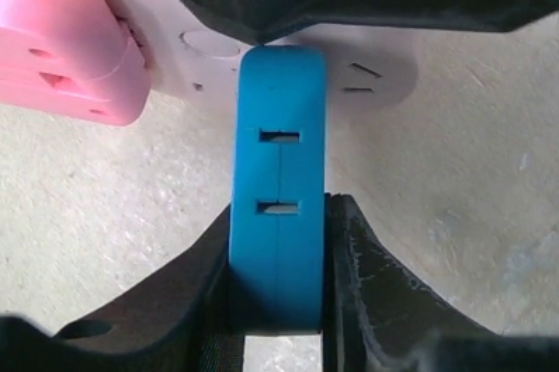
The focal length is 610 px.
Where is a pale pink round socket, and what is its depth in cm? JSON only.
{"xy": [374, 76], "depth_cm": 13.1}
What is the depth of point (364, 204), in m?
0.196
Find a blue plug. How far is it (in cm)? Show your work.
Position in the image: (281, 170)
Edges: (232, 189), (323, 191)
Apparent size = sqrt((323 - 232)^2 + (191 - 189)^2) = 91 px
Real size: about 1.6 cm
Distance from the camera = focal length * real size / apparent size = 610 * 1.6 / 91 = 10.7 cm
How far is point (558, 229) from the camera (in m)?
0.181
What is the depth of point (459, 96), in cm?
18.9
